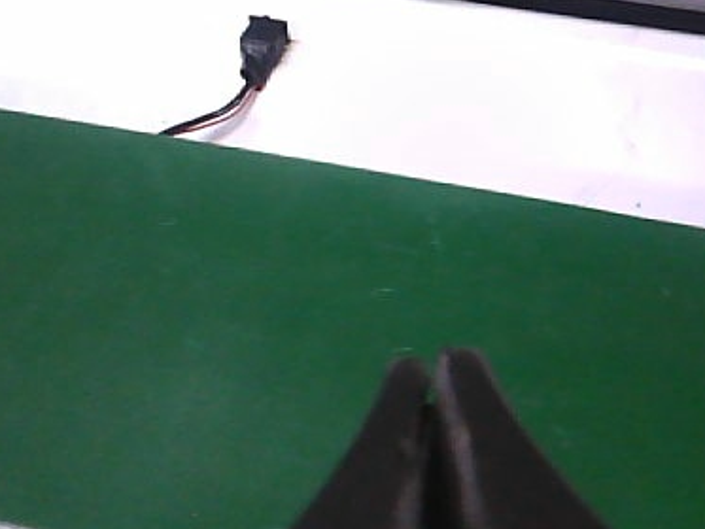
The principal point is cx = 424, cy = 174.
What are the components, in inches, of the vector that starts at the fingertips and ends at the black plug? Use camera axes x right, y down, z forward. (-3.3, -3.9, 13.9)
